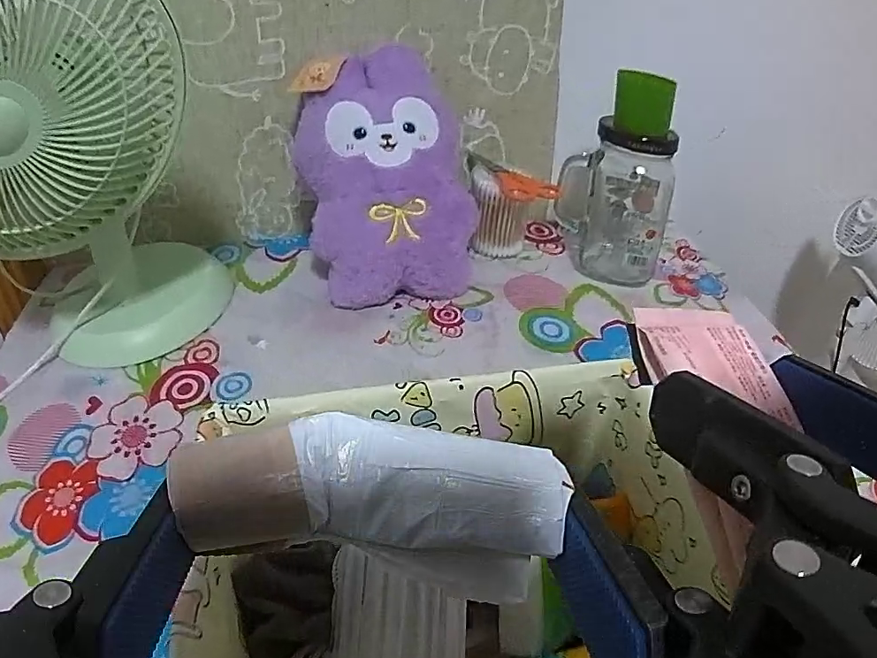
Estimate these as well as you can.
1. The gripper is over the purple plush bunny and must go to the green desk fan. Which way across the image should it move, left or right?
left
2. Discarding the one that sits lower in the picture, which of the brown cardboard core or the green lid is kept?
the green lid
3. Seen from the camera, does reaching the brown cardboard core from its right put the hand between the green lid and the brown cardboard core?
yes
4. Rebuilding this photo as paper cutout layers, should the green desk fan be placed in front of the green lid?
yes
5. Suppose a pointer is wrongly resting on the green lid instead of the purple plush bunny. To fix it, should it slide left or right in the picture?
left
6. Tapping the green desk fan on its left edge sends it which way, toward the centre or away from the centre of the image?
toward the centre
